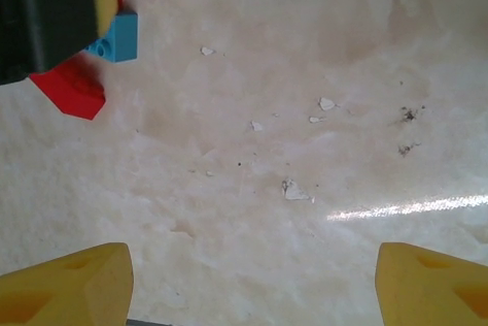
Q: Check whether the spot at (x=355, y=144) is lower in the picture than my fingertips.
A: No
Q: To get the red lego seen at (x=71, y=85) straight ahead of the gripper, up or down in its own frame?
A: Down
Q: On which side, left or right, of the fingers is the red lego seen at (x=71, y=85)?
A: Left
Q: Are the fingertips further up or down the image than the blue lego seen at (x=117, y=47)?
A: Down
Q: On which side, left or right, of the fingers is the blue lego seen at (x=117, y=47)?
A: Left
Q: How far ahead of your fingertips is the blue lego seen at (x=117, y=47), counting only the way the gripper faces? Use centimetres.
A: Around 19.1 cm
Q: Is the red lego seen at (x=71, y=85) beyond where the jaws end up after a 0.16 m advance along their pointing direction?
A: Yes
